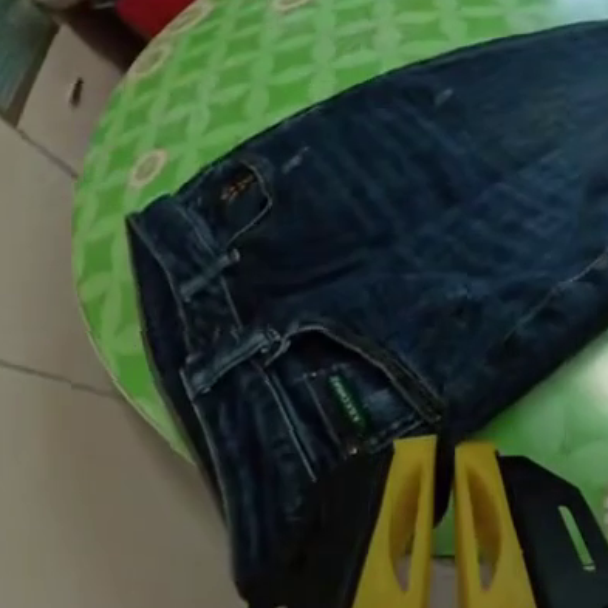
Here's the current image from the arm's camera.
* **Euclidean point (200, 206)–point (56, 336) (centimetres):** 49.6
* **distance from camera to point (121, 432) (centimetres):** 89.1
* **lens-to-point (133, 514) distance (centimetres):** 80.3
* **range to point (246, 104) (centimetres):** 64.1
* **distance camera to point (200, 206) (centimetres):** 53.7
